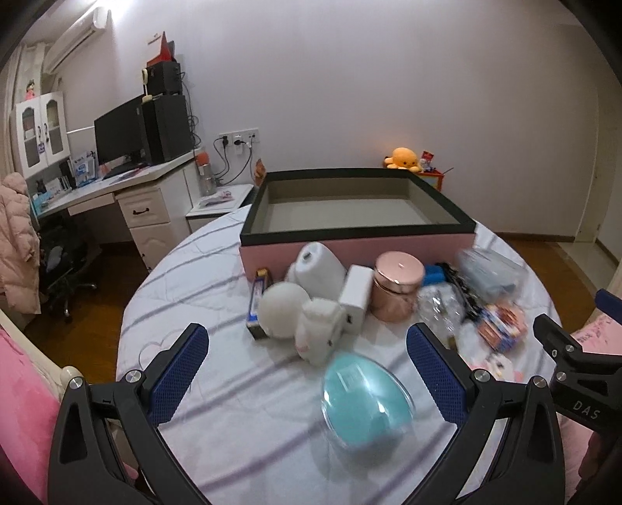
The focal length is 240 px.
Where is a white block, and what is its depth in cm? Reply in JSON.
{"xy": [355, 296], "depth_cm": 19.2}
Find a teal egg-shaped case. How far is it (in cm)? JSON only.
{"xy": [367, 399], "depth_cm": 12.2}
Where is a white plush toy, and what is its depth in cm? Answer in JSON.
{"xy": [320, 335], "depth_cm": 16.4}
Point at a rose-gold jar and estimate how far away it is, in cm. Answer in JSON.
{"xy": [396, 286], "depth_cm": 18.7}
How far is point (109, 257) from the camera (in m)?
1.681
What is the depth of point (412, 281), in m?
0.184
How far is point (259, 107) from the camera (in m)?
1.163
